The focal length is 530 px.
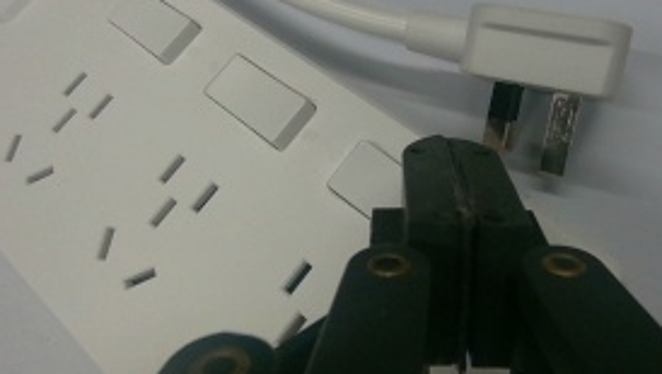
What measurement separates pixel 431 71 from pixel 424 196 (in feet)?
0.252

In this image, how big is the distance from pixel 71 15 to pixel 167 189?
0.231 ft

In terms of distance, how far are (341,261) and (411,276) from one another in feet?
0.155

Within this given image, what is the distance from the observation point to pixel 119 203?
13.8cm

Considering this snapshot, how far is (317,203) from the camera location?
120 millimetres

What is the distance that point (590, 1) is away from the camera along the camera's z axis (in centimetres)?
13.8

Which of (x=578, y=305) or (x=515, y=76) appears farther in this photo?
(x=515, y=76)

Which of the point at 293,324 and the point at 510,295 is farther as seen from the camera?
the point at 293,324

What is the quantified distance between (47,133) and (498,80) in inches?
4.74

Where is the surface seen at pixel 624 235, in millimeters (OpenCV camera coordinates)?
(71, 12, 120)

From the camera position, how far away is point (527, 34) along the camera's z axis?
4.12 inches

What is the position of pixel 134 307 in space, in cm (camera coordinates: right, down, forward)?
(-4.4, 2.7, 12.8)

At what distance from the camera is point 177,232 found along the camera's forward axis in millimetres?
130

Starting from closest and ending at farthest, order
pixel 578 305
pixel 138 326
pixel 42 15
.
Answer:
pixel 578 305, pixel 138 326, pixel 42 15

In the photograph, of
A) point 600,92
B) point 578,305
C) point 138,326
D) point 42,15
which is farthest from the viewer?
point 42,15

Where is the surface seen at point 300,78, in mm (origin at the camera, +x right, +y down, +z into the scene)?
(-7, -27, 131)

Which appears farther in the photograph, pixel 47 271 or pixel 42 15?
pixel 42 15

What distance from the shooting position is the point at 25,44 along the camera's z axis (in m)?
0.165

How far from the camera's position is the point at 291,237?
0.120 meters

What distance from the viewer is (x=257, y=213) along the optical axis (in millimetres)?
125

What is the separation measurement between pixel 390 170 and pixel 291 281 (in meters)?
0.032

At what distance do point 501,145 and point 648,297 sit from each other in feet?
0.161

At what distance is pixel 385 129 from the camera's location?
12.0cm
